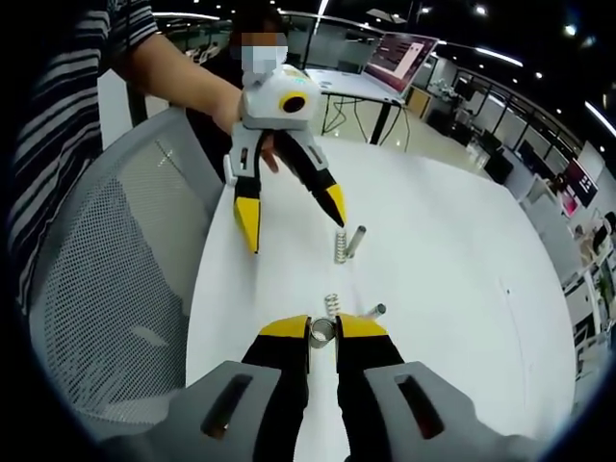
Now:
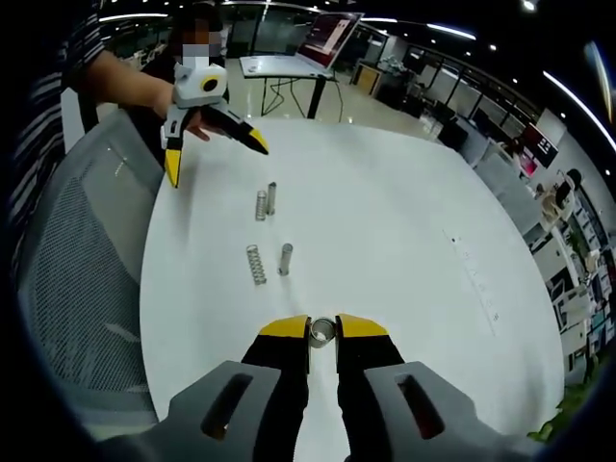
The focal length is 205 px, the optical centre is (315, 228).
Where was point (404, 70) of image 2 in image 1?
[454, 96]
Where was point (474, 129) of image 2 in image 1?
[519, 161]
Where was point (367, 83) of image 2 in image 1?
[418, 106]
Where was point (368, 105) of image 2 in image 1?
[419, 129]
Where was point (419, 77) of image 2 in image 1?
[468, 103]
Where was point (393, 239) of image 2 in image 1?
[460, 291]
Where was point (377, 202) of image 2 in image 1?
[448, 249]
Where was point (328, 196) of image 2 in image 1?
[405, 240]
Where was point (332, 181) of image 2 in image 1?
[407, 222]
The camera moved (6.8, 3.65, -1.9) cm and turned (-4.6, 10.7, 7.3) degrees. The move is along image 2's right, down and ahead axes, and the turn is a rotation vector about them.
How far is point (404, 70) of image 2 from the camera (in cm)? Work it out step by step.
In image 1: (454, 96)
Lens distortion: too large to triangulate
Depth by eye ≈ 341.8 cm
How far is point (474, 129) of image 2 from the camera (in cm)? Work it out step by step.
In image 1: (519, 161)
Lens distortion: too large to triangulate
Depth by eye ≈ 280.8 cm
